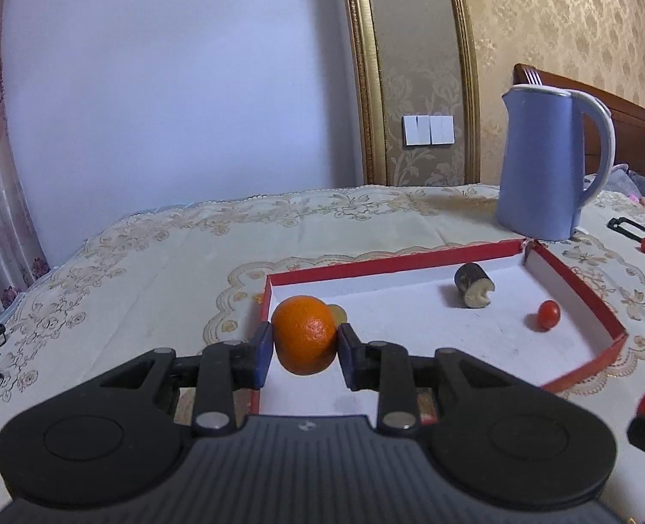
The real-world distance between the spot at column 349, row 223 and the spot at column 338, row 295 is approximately 20.3 cm.
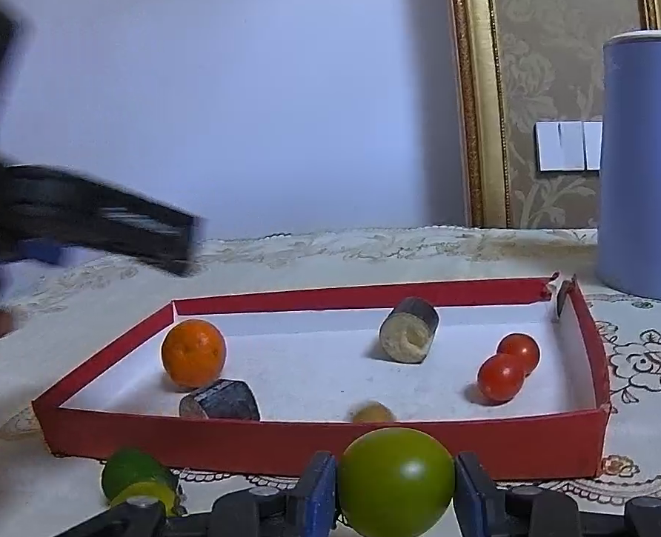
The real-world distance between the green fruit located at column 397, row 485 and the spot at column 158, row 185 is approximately 116.2 cm.
